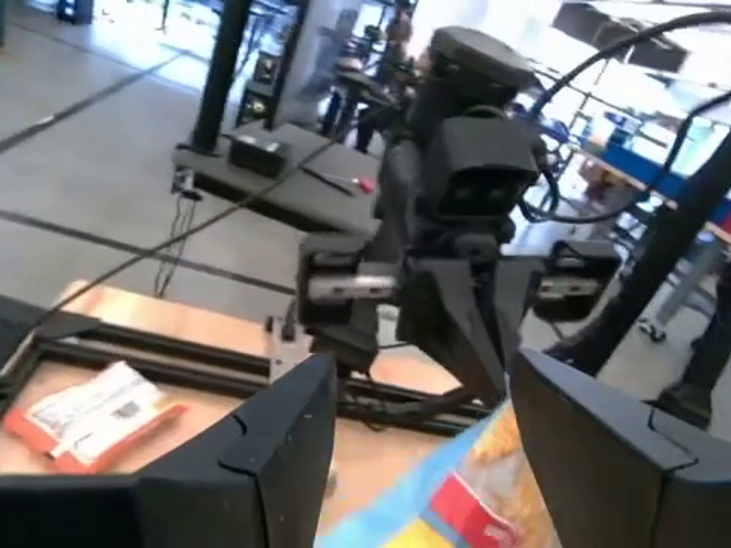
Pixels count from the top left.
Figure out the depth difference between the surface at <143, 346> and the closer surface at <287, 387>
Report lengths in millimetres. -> 590
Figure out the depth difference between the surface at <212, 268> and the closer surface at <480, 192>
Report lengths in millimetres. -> 2240
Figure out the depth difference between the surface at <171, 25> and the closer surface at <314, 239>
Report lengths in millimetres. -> 4962
